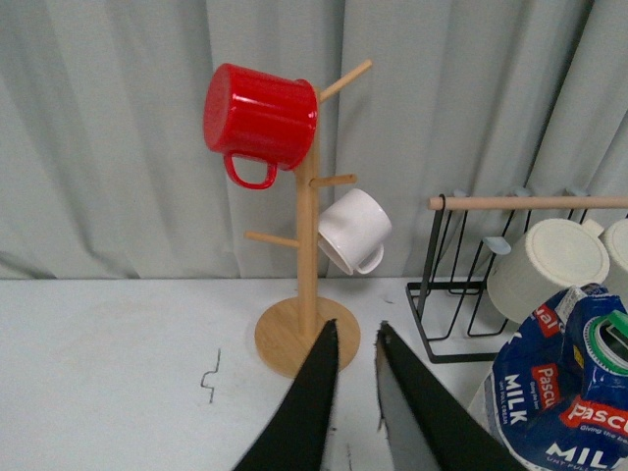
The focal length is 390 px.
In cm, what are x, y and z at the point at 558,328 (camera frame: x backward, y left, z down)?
(-26.9, -17.0, 6.0)

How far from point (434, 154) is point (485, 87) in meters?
0.09

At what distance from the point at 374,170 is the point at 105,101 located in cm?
28.8

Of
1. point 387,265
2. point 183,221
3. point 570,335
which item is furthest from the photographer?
point 387,265

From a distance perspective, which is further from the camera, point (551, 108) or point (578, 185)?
point (578, 185)

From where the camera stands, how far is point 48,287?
1.806 feet

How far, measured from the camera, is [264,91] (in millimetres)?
285

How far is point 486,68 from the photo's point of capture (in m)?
0.40

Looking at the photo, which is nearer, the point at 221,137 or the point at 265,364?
the point at 221,137

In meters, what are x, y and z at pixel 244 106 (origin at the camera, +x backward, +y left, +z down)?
(-0.278, 0.049, -0.096)

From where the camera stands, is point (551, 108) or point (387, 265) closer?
point (551, 108)

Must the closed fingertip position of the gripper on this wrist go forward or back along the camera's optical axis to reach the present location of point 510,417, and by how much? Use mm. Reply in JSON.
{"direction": "forward", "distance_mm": 163}

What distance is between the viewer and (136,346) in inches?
18.31

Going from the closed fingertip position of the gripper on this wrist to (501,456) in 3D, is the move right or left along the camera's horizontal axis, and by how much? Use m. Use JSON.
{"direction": "right", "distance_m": 0.020}

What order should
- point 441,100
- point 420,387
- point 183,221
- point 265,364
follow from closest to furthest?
1. point 420,387
2. point 441,100
3. point 265,364
4. point 183,221

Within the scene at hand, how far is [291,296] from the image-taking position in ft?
1.77

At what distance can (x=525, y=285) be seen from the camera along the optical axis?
0.38 metres

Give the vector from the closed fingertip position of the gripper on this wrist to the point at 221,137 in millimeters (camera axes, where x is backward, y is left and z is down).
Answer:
(-184, 77, -97)

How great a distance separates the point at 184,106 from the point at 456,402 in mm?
405

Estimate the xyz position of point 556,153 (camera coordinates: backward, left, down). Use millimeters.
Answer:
(-448, -280, -101)

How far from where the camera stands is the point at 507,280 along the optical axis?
39.8cm

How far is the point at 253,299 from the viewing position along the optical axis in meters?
0.53

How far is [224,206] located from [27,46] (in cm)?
24.3

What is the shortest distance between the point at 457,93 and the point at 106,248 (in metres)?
0.47

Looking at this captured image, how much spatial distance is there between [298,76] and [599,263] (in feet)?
1.09

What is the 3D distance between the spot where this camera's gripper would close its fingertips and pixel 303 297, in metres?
0.33

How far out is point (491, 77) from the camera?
1.319ft
